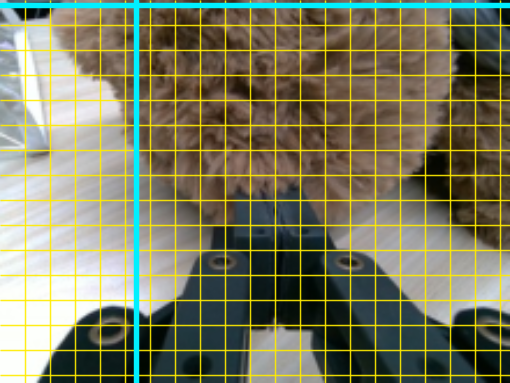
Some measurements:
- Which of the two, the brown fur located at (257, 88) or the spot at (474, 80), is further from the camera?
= spot at (474, 80)
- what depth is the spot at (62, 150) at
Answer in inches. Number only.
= 7.6
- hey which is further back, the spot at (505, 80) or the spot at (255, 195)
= spot at (505, 80)
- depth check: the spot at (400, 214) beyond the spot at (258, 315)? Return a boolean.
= true
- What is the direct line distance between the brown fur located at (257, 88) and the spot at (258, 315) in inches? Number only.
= 2.3
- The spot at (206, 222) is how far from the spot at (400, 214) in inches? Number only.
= 4.1
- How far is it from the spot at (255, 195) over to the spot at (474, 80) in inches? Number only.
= 5.0
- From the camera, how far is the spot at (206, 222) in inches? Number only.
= 6.6
